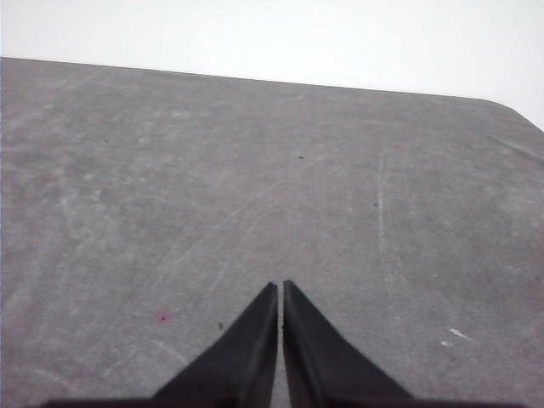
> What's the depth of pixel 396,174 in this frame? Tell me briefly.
Somewhere near 17.2 inches.
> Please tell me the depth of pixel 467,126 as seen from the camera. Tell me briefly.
The depth is 22.9 inches.
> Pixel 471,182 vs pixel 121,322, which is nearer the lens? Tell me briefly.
That would be pixel 121,322.
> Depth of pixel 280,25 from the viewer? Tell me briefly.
That's 25.3 inches.
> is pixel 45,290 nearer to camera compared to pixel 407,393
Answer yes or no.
no
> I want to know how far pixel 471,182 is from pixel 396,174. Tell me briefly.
Somewhere around 3.3 inches.
